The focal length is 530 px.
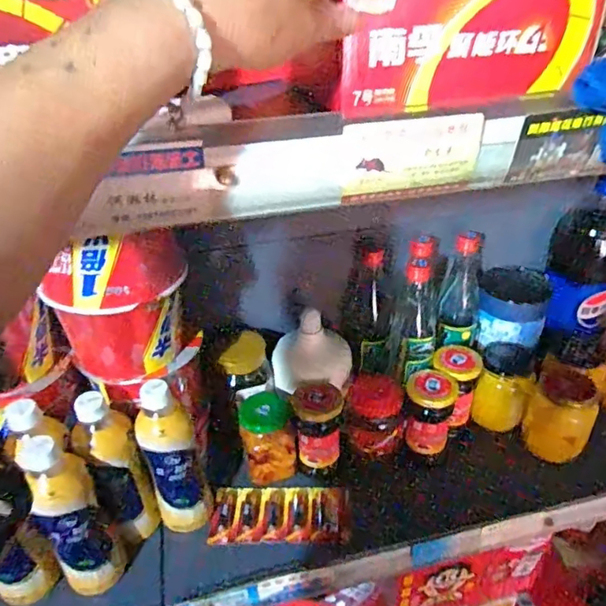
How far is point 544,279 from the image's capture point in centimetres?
73.1

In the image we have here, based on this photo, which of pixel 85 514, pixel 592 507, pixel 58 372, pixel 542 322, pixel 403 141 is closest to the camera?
pixel 403 141

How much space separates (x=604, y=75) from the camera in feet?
1.010

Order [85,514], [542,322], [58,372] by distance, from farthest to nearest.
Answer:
[542,322] > [58,372] > [85,514]

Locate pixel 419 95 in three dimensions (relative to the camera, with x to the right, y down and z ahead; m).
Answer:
(0.075, -0.132, 0.345)

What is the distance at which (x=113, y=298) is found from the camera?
0.483 metres

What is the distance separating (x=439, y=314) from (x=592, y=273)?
0.697 ft

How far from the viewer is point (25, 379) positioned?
0.554 meters

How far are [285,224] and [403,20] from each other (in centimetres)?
37.7

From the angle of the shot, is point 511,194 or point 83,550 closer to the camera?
point 83,550

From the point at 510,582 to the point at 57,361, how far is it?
0.770 metres

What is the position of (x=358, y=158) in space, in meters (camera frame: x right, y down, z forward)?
(0.034, -0.087, 0.324)

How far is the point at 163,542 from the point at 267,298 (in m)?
0.315

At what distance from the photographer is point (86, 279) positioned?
1.543 ft

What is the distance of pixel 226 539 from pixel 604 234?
24.21 inches

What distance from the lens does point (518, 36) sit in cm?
34.2

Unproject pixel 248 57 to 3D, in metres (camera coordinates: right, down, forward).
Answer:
(-0.024, -0.109, 0.244)

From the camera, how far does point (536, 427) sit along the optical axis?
69.1cm

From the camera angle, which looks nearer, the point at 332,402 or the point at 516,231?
the point at 332,402

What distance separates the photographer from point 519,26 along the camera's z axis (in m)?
0.338

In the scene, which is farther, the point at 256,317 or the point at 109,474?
the point at 256,317

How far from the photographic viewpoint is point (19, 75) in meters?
0.196

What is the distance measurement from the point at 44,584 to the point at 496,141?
0.594 metres
